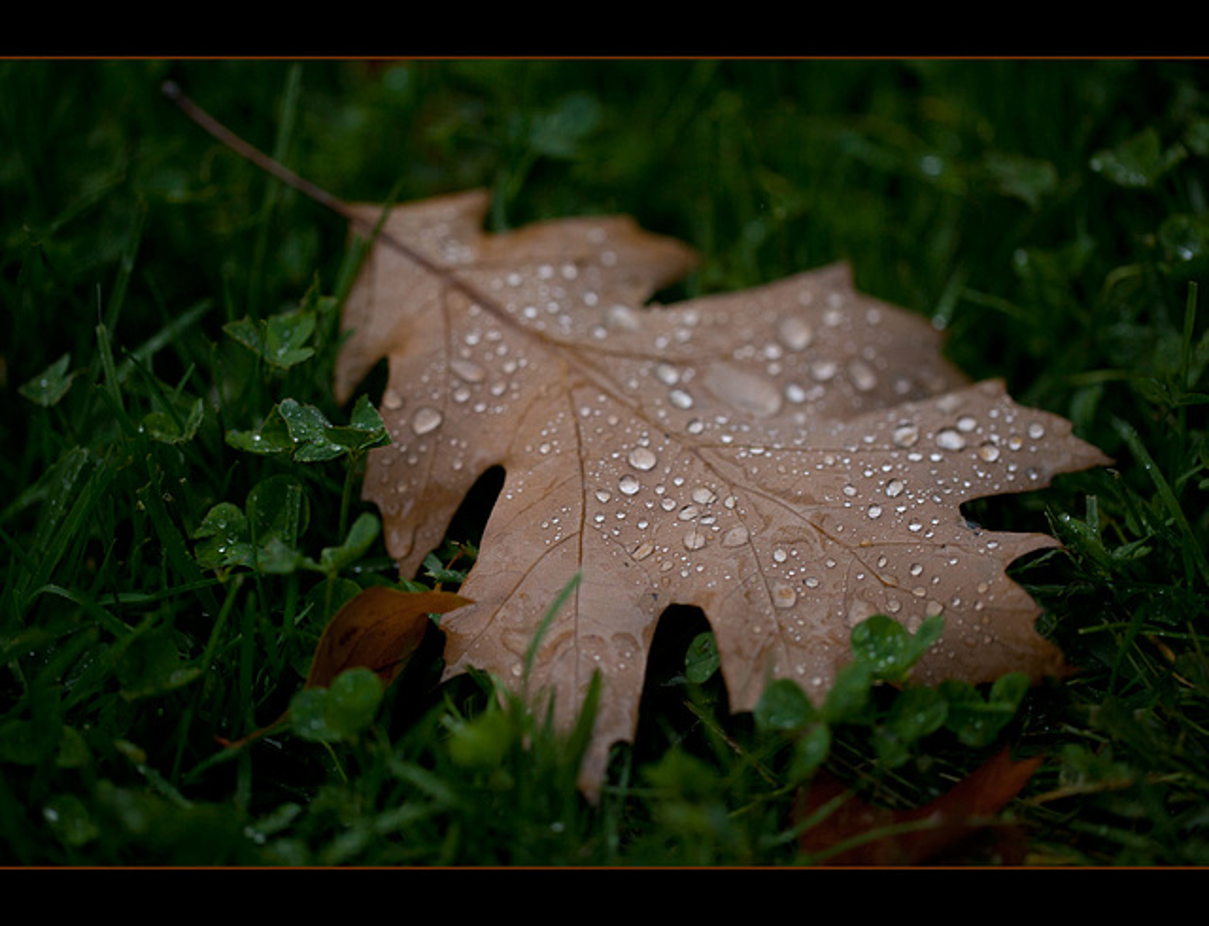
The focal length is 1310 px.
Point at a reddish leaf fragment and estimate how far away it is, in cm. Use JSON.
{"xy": [909, 824], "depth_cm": 20.6}
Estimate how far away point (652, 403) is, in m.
0.253
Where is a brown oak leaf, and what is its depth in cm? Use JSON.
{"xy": [686, 458], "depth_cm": 24.1}
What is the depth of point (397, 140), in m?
0.332
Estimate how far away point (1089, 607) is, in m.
0.236
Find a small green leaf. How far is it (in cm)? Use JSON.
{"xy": [1136, 159], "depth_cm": 28.3}
